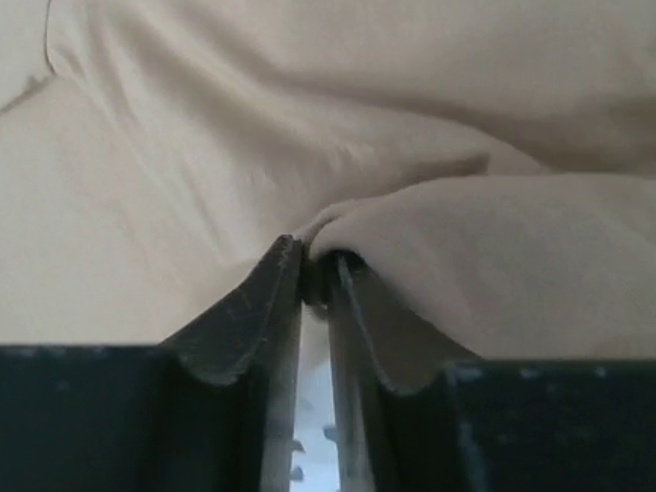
The arm's lateral step to align the jaws with the tan cloth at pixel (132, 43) is 6 cm left.
The remaining forward travel before the fingers are even with the tan cloth is 8 cm.
